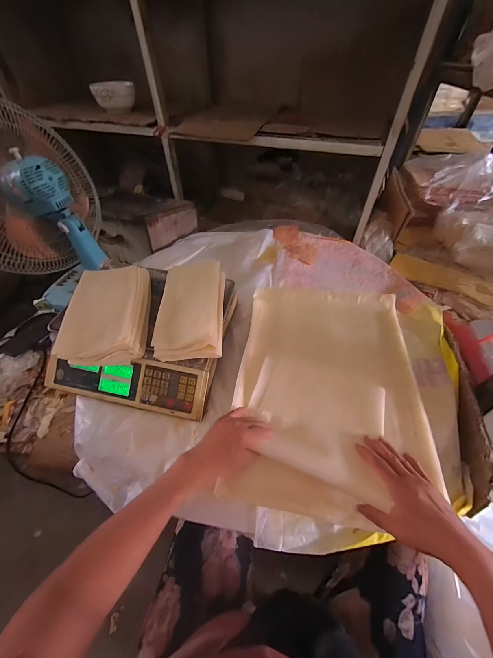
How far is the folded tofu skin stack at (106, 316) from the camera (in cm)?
48.8
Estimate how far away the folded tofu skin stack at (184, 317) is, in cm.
49.9
